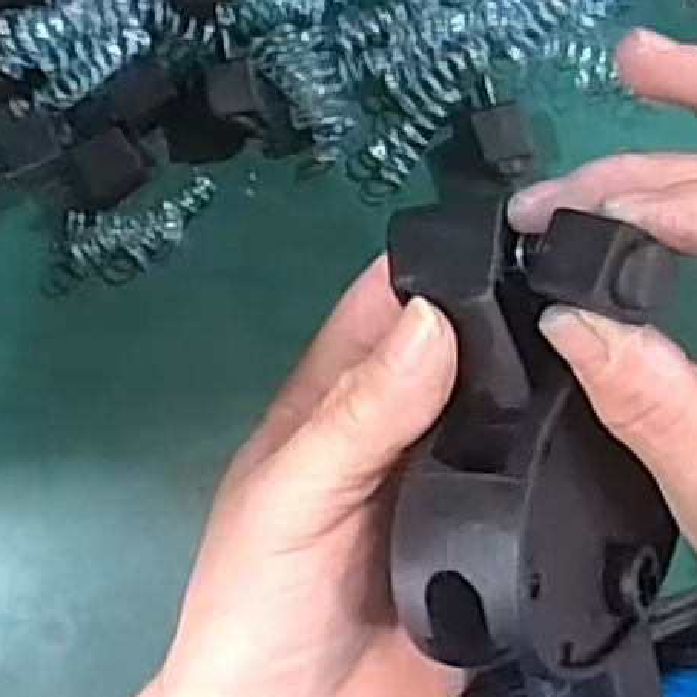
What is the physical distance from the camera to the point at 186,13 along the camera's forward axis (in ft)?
1.289

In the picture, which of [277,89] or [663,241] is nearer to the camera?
[663,241]

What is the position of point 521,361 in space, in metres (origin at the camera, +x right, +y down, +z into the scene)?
(0.037, 0.002, 0.242)

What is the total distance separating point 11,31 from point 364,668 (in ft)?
0.802

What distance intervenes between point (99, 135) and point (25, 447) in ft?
0.361

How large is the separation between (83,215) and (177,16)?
0.078 meters

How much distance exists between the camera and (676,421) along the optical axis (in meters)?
0.237

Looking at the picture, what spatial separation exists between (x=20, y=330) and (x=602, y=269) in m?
0.244

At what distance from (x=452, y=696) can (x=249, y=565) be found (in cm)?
6.6

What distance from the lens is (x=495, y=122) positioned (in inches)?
14.86

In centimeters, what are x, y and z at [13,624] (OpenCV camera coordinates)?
(-11.1, 8.9, 39.5)

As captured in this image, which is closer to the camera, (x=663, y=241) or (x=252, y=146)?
(x=663, y=241)

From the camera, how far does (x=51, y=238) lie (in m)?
0.401

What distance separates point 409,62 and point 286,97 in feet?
0.150

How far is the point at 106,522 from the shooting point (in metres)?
0.397

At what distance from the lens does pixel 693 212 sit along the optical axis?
22.1 cm

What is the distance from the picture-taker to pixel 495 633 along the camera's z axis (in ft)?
0.755

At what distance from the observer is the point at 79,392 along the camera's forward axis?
0.400 metres

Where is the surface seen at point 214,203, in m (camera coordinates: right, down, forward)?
(-0.048, -0.052, 0.400)

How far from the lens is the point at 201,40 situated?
0.394 metres
